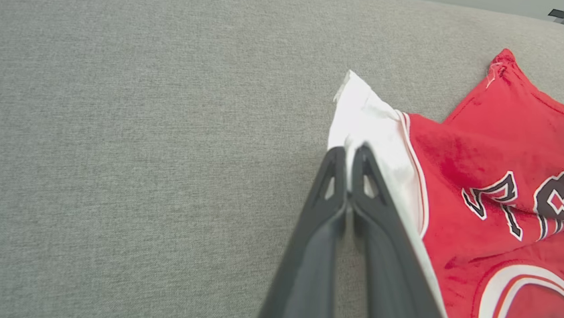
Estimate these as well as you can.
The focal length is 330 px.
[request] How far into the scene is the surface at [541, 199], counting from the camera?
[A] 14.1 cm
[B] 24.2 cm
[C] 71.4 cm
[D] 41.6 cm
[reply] B
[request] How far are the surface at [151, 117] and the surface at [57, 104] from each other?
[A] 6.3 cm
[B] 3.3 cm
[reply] A
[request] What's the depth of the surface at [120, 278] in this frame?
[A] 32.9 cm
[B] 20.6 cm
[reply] B
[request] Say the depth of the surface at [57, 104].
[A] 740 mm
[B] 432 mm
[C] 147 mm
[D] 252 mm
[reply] D
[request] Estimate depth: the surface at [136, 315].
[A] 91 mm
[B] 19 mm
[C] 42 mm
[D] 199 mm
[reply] D
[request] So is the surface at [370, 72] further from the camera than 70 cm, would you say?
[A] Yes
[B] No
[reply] B
